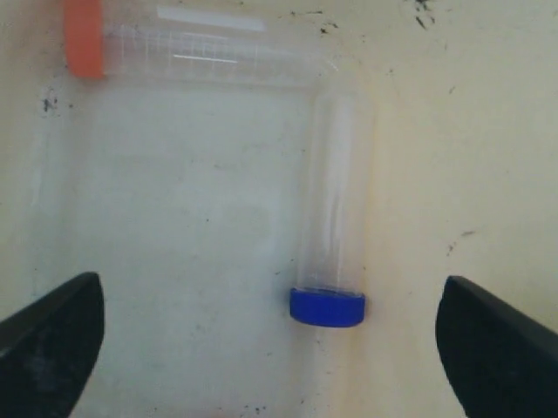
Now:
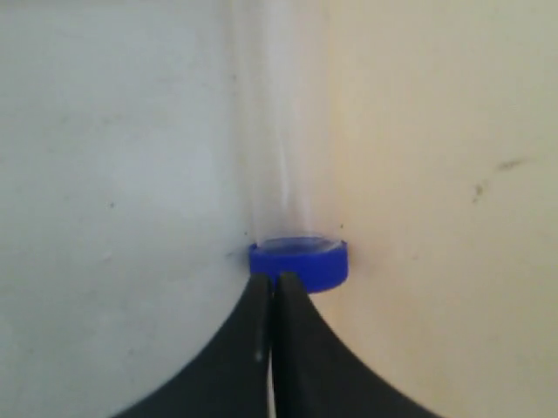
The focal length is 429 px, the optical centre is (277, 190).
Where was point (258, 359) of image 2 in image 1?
on the gripper
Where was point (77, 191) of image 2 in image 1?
[199, 221]
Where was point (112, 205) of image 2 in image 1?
[218, 233]
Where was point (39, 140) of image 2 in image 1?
[183, 187]
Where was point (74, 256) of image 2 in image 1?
[191, 263]
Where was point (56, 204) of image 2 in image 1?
[186, 228]
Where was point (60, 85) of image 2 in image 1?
[200, 155]
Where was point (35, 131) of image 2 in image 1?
[182, 181]
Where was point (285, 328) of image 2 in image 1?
on the gripper
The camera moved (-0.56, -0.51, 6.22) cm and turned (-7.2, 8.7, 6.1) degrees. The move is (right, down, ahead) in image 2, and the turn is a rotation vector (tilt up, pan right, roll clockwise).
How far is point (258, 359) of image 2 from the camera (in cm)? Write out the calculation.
Same point in image 1: it moves with the camera, so can't triangulate
Depth ≈ 7.6 cm
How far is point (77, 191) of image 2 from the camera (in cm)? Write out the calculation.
Same point in image 1: (199, 221)
Lens distortion: small
Corrected for the turn = (199, 221) rotated by (7.2, -8.7, -6.1) degrees = (131, 179)
Parallax in x = 131 − 77 = 54 px
Pixels from centre = 131 − 277 = -146 px
Depth = (focal length × move right − pixels from centre × move ahead) / parallax = (429 × (-0.56) − (-146) × 6.22) / 54 = (-240.24 − (-908.12)) / 54 = 667.88 / 54 = 12.4 cm
